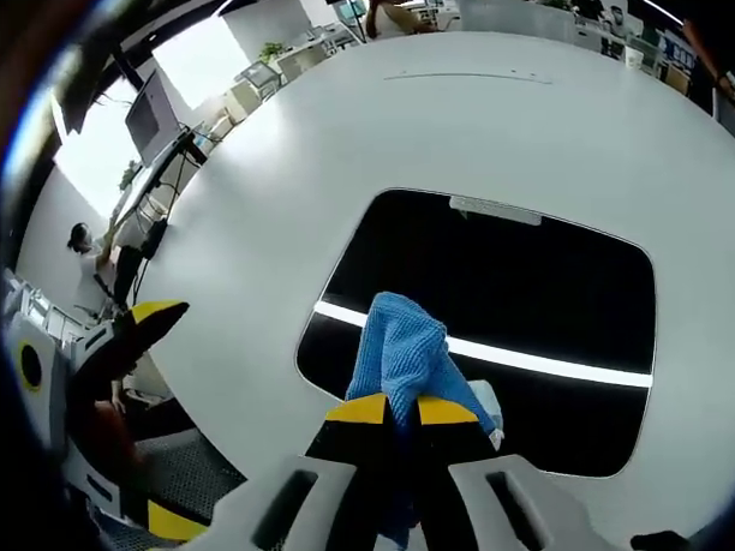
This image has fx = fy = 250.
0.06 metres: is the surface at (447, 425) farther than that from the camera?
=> yes
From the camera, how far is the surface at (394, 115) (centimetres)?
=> 28.4 centimetres
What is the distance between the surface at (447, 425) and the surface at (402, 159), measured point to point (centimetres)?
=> 22.9 centimetres
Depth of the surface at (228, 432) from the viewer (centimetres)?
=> 15.8 centimetres
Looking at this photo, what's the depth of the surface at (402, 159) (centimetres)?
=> 23.0 centimetres
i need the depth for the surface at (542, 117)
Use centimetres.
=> 20.5 centimetres
